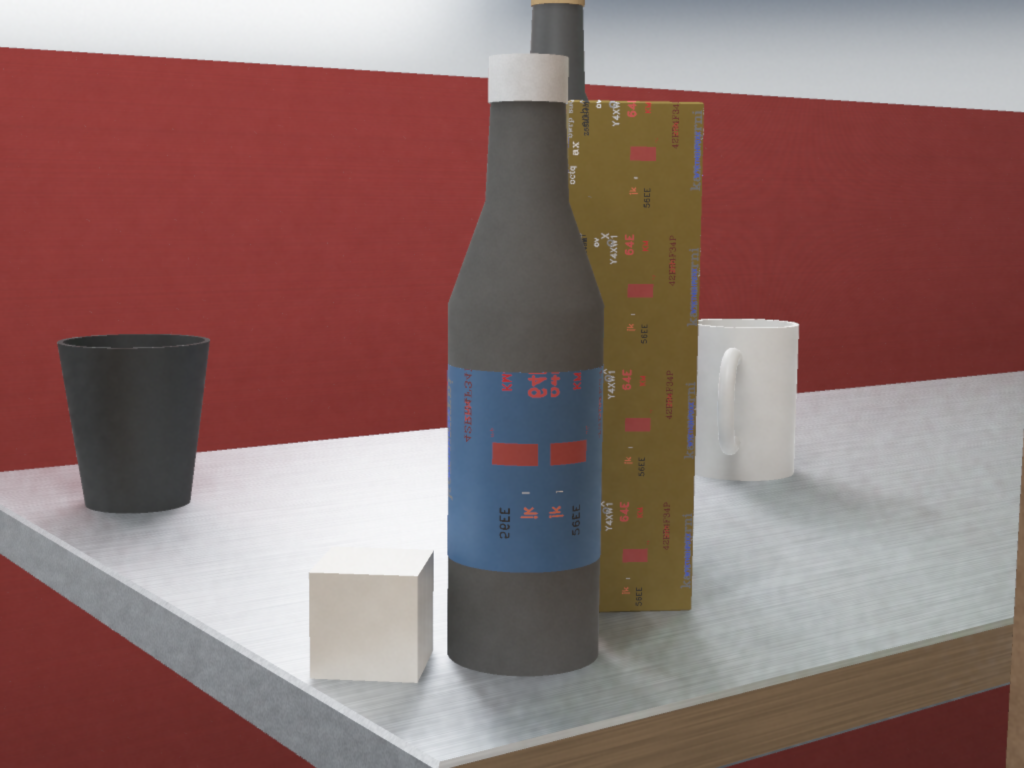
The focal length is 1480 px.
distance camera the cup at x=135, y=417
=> Close to 81.9 centimetres.
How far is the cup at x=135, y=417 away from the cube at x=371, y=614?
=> About 32.0 centimetres, straight-line.
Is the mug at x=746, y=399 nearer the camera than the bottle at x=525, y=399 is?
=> nope
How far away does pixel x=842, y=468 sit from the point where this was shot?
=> 99.1 centimetres, roughly.
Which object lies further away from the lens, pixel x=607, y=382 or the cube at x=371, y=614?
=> Pixel x=607, y=382 is farther.
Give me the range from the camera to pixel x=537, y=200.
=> Close to 54.9 centimetres.
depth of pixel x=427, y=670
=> It's roughly 56.3 centimetres from the lens.
